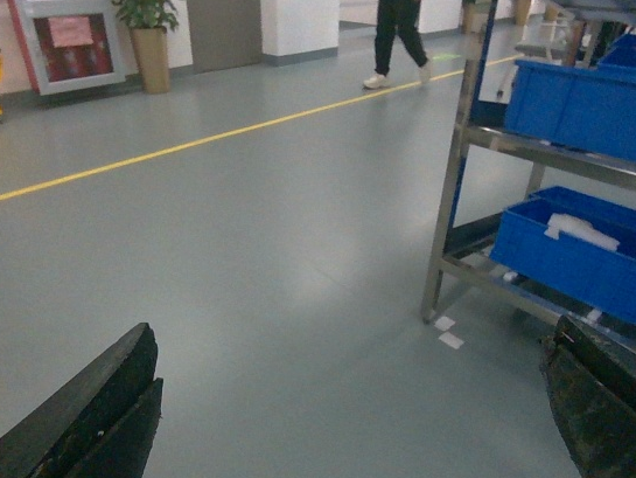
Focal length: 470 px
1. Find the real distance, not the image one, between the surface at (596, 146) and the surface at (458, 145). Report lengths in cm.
32.4cm
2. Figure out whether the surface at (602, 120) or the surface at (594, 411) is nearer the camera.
The surface at (594, 411)
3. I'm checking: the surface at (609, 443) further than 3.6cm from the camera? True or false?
True
